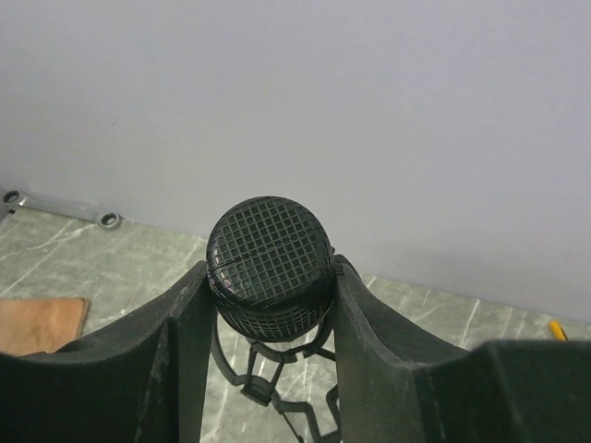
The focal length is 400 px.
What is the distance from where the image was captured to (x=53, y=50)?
1.399ft

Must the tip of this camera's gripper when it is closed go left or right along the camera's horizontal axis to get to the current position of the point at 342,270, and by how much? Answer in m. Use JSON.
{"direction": "right", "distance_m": 0.023}

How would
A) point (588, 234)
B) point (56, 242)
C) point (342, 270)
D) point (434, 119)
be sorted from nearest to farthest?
point (342, 270), point (434, 119), point (588, 234), point (56, 242)

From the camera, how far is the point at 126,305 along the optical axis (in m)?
0.587

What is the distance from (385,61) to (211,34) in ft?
0.514

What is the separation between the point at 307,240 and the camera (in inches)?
4.92

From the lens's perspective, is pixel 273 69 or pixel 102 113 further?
pixel 102 113

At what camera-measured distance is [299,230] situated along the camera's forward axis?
0.125 m

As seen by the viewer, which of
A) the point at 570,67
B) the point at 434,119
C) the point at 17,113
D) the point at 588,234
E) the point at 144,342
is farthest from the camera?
the point at 17,113

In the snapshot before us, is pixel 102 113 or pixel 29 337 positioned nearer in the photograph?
pixel 102 113

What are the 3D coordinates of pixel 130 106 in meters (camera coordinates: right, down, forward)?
(-0.194, -0.135, 0.466)

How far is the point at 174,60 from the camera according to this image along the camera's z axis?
39.4 centimetres

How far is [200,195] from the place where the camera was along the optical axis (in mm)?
567

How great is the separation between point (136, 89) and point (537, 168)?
1.385 ft

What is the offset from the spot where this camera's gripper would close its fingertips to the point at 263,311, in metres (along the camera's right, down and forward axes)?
(-0.002, 0.009, -0.028)

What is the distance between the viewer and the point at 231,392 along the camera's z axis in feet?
1.687

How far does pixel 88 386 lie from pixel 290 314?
0.254ft

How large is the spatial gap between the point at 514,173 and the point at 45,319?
2.045ft

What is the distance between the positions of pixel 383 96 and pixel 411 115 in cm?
3.3

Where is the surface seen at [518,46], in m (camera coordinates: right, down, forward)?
(0.164, -0.129, 0.294)

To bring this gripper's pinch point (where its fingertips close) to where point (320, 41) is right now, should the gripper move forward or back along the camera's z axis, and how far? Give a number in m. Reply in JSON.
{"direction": "forward", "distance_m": 0.186}

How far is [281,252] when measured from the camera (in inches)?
4.86

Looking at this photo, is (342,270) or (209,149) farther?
(209,149)

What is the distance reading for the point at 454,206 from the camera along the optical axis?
44.9 centimetres

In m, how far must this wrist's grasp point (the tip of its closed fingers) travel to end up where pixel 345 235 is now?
0.409

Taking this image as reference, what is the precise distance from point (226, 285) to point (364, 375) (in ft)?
0.179

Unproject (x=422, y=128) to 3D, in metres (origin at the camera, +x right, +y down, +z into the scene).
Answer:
(0.120, -0.088, 0.380)
